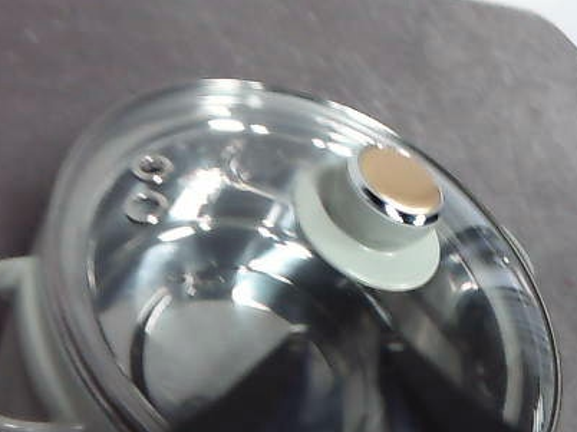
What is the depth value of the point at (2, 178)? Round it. The depth is 44 centimetres.
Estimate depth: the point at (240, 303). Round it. It's 38 centimetres away.
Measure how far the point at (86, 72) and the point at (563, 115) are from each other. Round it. 61 centimetres or so.
